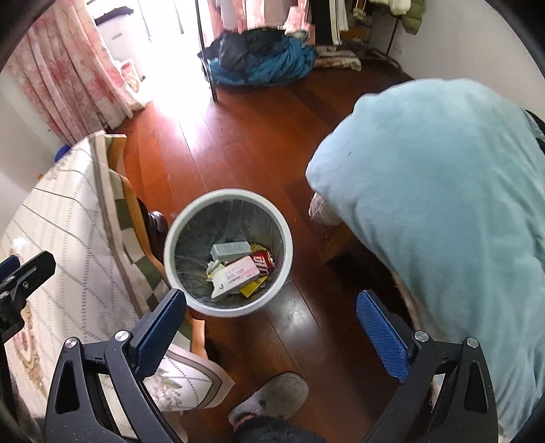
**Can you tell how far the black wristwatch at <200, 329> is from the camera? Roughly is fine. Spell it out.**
not in view

**So how far away from us is the grey box at <230, 250> in this picture? Roughly is fine. Spell it out.**
fifty-four centimetres

